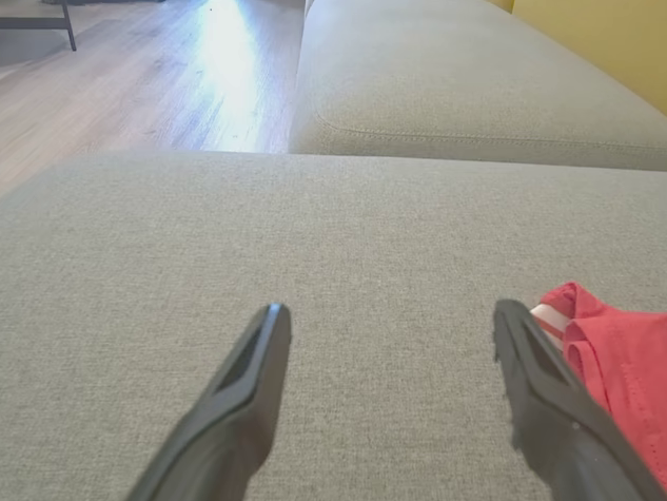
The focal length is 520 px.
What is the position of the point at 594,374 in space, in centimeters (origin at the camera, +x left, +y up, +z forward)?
(-10.5, -5.0, 19.5)

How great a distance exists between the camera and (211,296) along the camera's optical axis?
0.975ft

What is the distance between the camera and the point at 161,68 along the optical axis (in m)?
1.969

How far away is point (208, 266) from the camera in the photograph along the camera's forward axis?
12.67 inches

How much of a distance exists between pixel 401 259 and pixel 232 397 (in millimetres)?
252

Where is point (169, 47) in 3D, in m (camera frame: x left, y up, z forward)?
(0.664, 0.825, 2.204)

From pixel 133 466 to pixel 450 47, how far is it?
86.8 cm

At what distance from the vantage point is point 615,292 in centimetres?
29.6

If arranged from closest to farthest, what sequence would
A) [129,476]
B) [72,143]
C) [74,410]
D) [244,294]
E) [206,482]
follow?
[206,482]
[129,476]
[74,410]
[244,294]
[72,143]

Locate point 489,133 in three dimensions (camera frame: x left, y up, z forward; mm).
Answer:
(-199, 150, 646)

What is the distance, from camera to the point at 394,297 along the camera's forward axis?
293 mm

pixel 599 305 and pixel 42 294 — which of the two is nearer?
pixel 599 305

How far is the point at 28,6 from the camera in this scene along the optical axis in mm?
2751

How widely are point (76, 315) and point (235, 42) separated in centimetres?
227.8

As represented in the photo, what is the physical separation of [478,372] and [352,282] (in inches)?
3.67

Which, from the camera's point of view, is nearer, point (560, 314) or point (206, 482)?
point (206, 482)

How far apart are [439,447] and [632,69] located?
3.062 feet

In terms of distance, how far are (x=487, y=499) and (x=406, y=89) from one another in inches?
23.77

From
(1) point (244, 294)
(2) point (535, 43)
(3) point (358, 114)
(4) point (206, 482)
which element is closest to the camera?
(4) point (206, 482)

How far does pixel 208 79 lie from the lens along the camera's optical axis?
6.162 ft

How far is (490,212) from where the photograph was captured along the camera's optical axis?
0.377 meters

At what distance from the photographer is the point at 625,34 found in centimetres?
91.9
